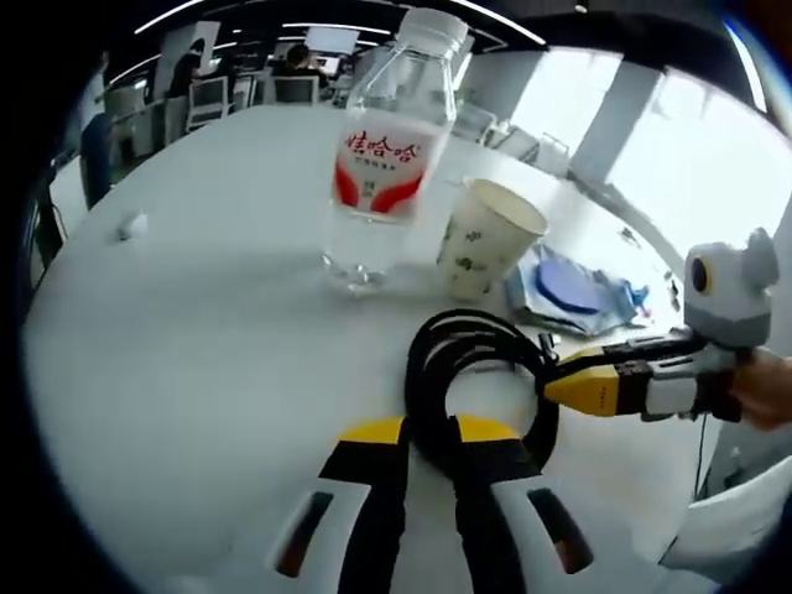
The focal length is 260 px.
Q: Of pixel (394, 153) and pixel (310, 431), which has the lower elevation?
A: pixel (310, 431)
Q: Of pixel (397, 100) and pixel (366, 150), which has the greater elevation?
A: pixel (397, 100)
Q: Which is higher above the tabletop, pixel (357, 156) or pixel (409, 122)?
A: pixel (409, 122)
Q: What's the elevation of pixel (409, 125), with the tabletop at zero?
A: 114 mm
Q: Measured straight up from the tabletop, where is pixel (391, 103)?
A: 123 mm
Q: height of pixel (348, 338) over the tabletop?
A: 0 mm
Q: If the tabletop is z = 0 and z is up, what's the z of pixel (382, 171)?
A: 89 mm
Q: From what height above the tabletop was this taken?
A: 132 mm
